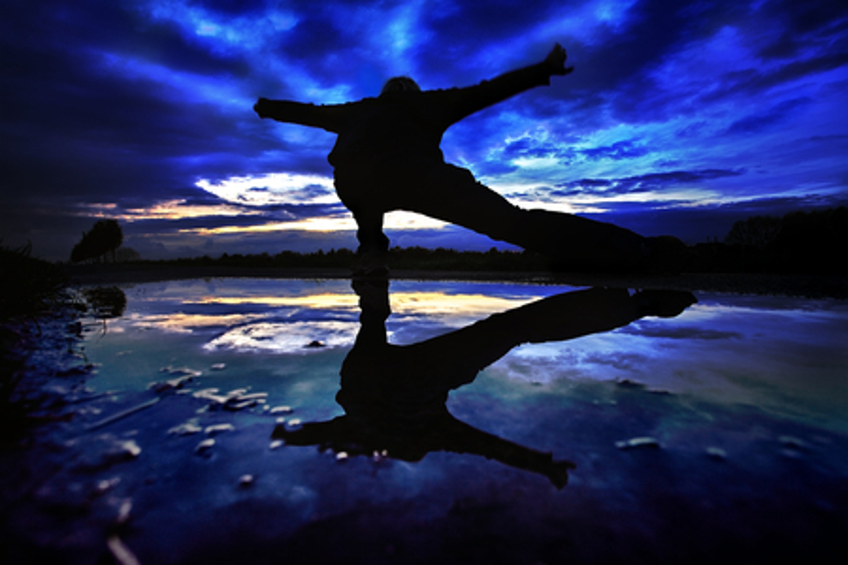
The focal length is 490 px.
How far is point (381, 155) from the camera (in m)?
1.946
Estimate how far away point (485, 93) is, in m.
1.942
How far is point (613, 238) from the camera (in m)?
2.003
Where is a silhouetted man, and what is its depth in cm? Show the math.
Pixel: (447, 191)
Endpoints: (259, 100), (666, 255)
Apparent size = √((666 − 259)² + (255 − 100)²) = 436 px
True size ≈ 180.0 cm
Distance from the camera = focal length × true size / apparent size = 490 × 180.0 / 436 = 202.3 cm
